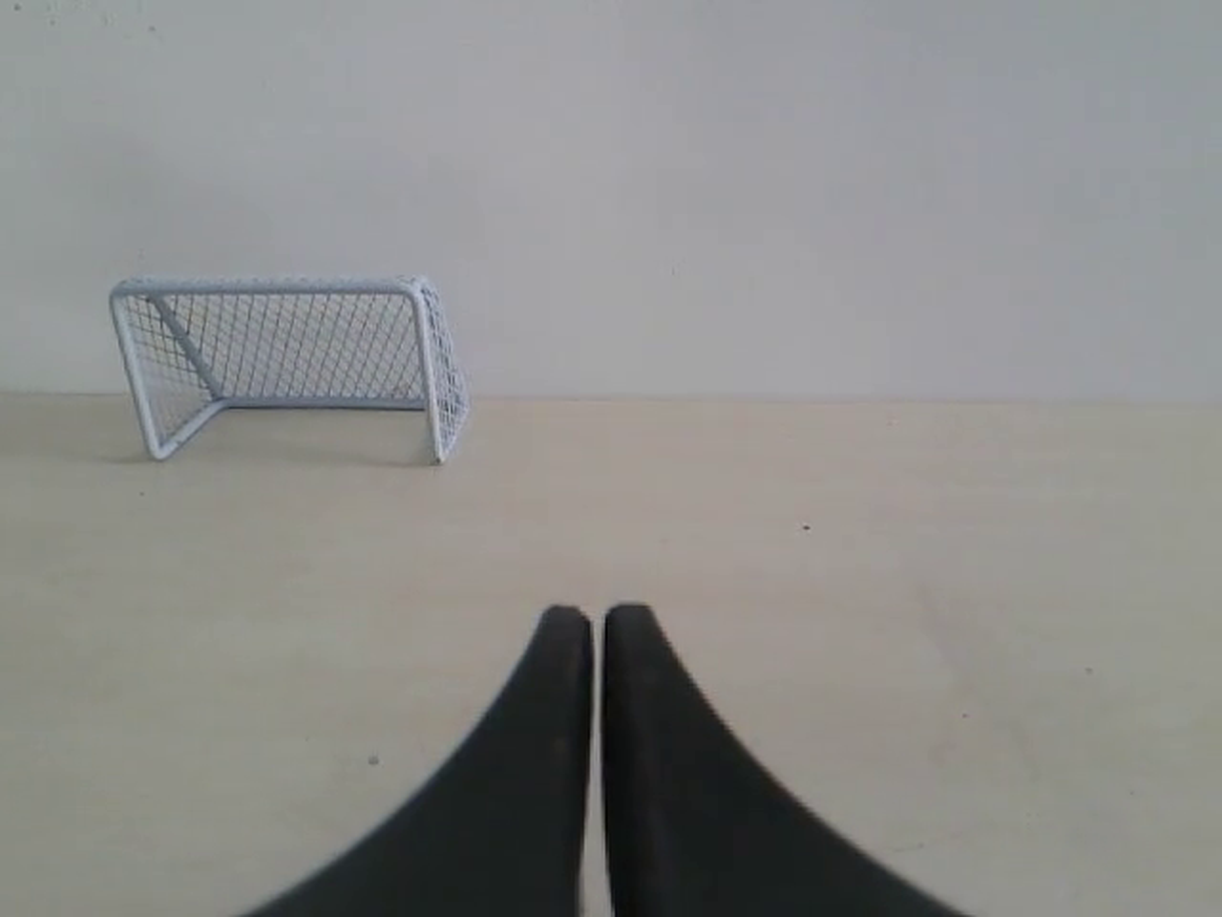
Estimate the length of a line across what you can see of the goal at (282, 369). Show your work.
Physical span ≈ 20.8 cm
Opposite edges: (126, 369), (459, 369)
Span in pixels = 459 − 126 = 333 px
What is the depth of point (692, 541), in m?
0.529
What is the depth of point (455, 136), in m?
0.622
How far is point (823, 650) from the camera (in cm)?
44.3
